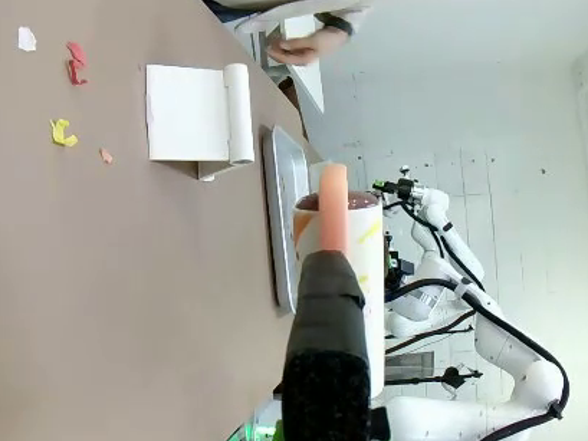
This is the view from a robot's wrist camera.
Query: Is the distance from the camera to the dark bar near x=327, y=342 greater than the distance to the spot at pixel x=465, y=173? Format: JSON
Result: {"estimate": false}
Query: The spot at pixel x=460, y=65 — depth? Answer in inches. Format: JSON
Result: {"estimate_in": 161.3}
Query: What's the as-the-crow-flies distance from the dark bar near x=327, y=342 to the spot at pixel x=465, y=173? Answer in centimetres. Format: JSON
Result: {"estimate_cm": 420.2}
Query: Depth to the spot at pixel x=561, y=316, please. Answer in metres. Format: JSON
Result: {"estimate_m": 3.755}
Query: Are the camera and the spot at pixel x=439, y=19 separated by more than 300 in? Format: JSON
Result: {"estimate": false}
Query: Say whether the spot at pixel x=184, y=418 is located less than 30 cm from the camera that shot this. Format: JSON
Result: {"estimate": false}
